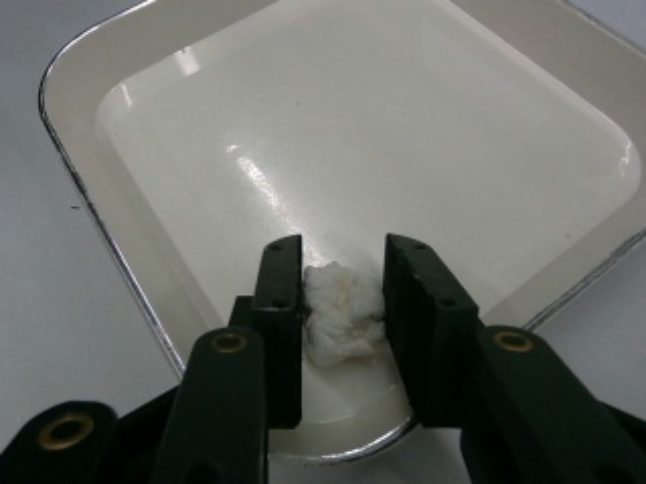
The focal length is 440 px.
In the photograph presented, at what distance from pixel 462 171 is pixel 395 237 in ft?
0.160

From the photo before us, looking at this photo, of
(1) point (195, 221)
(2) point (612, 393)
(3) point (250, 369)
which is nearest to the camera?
(3) point (250, 369)

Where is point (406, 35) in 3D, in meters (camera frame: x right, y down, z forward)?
(0.029, -0.073, 0.155)

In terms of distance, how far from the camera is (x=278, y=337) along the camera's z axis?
72 mm

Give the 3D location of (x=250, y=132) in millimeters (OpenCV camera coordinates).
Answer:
(-23, -35, 138)

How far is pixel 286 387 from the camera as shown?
0.075 m

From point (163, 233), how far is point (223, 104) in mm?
50

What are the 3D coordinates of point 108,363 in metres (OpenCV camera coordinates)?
(-0.054, 0.031, 0.109)

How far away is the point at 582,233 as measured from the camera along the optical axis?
0.119 m

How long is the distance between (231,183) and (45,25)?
112 millimetres

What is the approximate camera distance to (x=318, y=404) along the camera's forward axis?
0.101 metres

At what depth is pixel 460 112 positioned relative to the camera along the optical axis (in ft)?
0.456

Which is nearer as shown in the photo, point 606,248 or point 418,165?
point 606,248

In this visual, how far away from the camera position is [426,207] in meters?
0.124

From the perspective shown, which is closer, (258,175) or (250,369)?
(250,369)

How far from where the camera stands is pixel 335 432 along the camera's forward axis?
3.75 inches

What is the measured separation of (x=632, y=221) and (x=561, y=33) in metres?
0.065

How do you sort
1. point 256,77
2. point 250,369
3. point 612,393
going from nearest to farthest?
point 250,369 → point 612,393 → point 256,77

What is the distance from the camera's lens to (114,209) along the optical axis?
123mm

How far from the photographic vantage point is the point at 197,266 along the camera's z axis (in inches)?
4.65

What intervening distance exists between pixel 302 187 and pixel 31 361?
0.280 ft

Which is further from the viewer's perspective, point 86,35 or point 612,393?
point 86,35

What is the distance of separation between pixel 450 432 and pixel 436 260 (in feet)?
0.145
